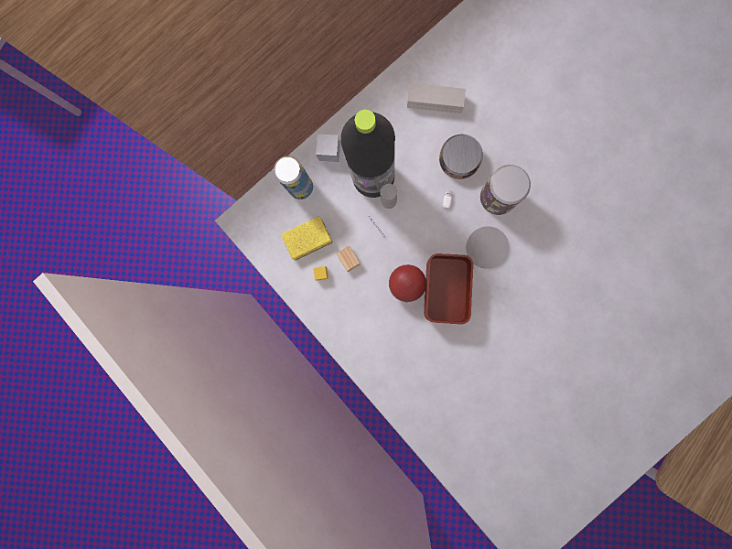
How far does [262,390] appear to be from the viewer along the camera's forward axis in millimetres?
1189

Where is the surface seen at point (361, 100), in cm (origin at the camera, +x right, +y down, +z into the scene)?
(-0.9, -36.7, 103.8)

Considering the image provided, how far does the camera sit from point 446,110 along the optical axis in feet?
3.34

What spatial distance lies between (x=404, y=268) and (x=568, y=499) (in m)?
0.55

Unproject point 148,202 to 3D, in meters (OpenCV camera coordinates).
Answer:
(-0.846, -0.280, 1.917)

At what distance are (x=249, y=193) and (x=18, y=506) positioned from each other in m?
1.71

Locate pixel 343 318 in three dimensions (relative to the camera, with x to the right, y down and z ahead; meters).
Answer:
(-0.046, 0.091, 1.008)

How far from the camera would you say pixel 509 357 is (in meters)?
0.98

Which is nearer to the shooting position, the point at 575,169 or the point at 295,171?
the point at 295,171

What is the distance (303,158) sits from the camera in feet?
3.40

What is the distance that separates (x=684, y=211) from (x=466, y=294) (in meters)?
0.47

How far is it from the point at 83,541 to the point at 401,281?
1.74 metres

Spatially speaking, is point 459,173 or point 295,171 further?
point 459,173

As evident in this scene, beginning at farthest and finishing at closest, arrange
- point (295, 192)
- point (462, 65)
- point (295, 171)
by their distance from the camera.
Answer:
point (462, 65) → point (295, 192) → point (295, 171)

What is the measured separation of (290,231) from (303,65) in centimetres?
64.5

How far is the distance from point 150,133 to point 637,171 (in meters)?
1.07

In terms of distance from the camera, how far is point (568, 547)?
1.74 m

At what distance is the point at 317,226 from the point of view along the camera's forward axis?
99.8 centimetres

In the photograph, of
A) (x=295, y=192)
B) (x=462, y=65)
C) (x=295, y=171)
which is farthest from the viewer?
(x=462, y=65)

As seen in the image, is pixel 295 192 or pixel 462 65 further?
pixel 462 65

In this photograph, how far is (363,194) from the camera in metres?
1.01

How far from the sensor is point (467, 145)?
0.98 meters

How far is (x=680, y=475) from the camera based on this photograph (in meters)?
1.30
